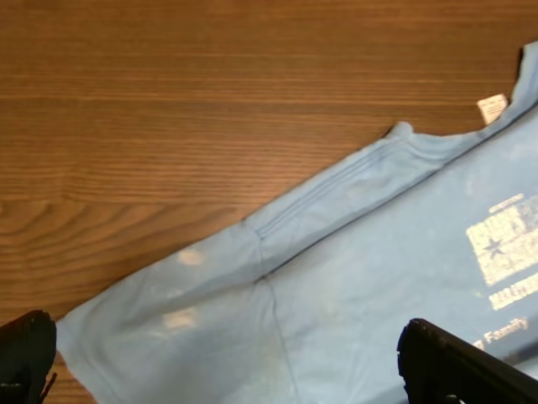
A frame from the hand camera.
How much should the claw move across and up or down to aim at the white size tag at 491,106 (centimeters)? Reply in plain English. About 23.7 cm to the right and 0.7 cm up.
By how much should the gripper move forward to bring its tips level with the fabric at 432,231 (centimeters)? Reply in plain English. Around 19.0 cm forward.
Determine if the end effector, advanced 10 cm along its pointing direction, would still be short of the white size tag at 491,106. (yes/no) yes
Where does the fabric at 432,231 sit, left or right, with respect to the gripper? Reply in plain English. Pretty sure it's right.
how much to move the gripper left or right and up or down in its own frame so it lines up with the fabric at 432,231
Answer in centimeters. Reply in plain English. To line the gripper up with the fabric at 432,231 in its own frame, it should move 16.8 cm to the right and 8.2 cm down.
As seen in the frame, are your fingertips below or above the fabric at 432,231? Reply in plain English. The fingertips appear below the fabric at 432,231 in the frame.
